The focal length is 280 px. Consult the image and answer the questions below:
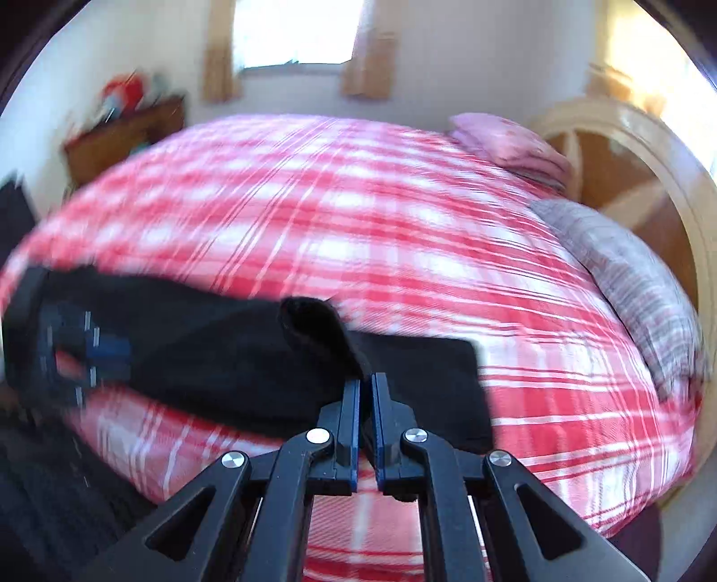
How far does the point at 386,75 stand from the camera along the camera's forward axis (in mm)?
1503

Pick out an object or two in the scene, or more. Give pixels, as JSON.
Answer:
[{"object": "wooden dresser", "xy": [125, 134]}, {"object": "pants", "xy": [313, 331]}]

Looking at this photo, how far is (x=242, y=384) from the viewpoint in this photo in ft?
0.693

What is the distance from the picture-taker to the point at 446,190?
1.996ft

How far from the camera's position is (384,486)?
6.6 cm

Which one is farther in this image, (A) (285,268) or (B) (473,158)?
(B) (473,158)

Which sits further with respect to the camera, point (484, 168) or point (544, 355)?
point (484, 168)

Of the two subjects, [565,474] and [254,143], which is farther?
[254,143]

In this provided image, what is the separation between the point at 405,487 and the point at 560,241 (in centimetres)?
70.3

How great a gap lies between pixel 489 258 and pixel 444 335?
23.1 centimetres

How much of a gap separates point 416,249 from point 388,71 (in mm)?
1978

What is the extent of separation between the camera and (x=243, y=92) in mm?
1690

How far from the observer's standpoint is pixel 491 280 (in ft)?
1.226

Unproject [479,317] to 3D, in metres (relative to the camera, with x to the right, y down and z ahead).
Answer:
(0.136, 0.011, 0.298)

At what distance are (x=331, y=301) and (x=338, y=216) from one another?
0.216 m

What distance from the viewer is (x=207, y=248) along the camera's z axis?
1.202ft

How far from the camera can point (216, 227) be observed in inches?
16.01

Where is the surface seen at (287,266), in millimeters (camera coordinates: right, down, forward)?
(-96, -54, 349)
